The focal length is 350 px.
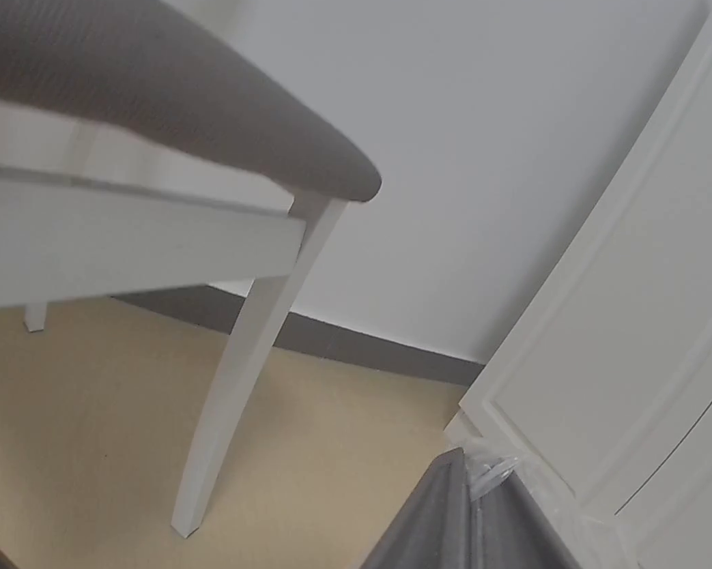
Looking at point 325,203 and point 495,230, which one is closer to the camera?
point 325,203

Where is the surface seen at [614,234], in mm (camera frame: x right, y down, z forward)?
(485, -98, 545)

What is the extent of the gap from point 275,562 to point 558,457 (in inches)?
18.92

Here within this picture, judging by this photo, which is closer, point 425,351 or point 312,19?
point 312,19

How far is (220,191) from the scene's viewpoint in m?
0.611

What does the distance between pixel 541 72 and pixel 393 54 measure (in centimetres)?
35.4

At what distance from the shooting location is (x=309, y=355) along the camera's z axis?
2.720 ft

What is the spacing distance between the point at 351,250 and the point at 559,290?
43.5 cm

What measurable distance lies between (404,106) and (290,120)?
570 millimetres

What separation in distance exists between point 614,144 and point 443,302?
2.225ft

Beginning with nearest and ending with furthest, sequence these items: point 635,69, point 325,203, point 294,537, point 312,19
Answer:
point 325,203 → point 294,537 → point 312,19 → point 635,69

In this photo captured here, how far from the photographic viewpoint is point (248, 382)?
0.969 ft

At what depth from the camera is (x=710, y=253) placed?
37.4 centimetres

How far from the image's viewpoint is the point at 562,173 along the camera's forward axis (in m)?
0.779

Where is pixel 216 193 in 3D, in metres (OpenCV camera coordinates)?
(-0.246, -0.153, 0.611)

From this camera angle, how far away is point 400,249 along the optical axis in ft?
2.519

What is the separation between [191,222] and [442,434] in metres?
0.775

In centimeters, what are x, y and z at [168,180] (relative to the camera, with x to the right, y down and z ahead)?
(-32.3, -16.9, 58.0)

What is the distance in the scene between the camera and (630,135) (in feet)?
2.513

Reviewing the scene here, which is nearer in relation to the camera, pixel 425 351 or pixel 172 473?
pixel 172 473

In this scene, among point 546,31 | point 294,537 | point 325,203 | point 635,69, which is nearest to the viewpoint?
point 325,203

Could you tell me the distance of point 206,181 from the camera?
0.599 metres

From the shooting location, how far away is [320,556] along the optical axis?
402mm
